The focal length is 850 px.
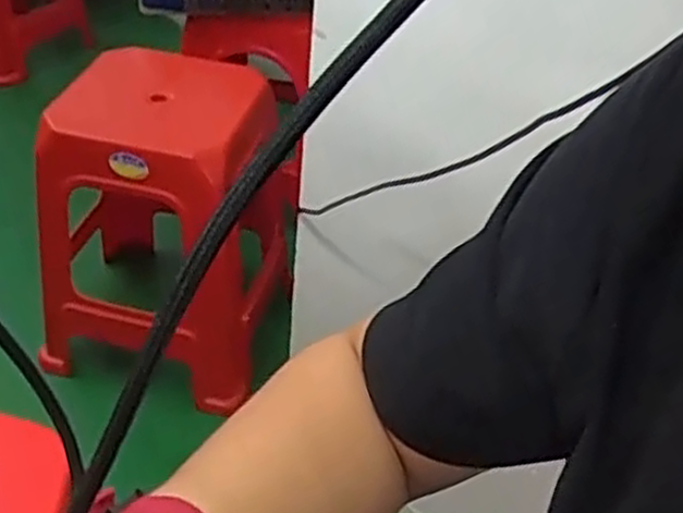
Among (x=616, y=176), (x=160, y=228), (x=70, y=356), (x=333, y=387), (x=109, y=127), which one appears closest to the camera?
(x=616, y=176)

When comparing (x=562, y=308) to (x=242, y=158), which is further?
(x=242, y=158)

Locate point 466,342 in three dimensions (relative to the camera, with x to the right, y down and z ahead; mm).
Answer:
(54, 38, 375)

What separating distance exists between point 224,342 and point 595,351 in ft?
4.151

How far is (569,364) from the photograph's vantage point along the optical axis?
12.10 inches

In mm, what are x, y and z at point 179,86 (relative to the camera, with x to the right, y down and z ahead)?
(-261, -271, 1373)

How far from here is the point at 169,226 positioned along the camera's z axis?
176.2 cm

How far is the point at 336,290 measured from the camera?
1.245 meters

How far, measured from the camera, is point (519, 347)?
330 mm

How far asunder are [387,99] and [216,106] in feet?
1.763

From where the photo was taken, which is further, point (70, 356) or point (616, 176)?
point (70, 356)

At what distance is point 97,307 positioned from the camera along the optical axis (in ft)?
4.699

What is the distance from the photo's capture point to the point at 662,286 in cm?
27.8

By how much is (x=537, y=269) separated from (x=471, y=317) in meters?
0.052

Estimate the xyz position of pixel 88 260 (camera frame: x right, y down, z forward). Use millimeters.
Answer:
(-508, 8, 1681)

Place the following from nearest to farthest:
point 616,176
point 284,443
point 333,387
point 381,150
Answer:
point 616,176
point 284,443
point 333,387
point 381,150

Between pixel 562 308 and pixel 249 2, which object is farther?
pixel 249 2

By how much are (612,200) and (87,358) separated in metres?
1.453

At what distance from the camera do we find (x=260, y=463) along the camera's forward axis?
0.352m

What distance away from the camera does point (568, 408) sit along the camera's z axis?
0.313m

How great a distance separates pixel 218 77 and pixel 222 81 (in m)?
0.016

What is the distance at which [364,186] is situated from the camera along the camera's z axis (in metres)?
0.941

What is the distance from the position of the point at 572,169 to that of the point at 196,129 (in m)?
1.021
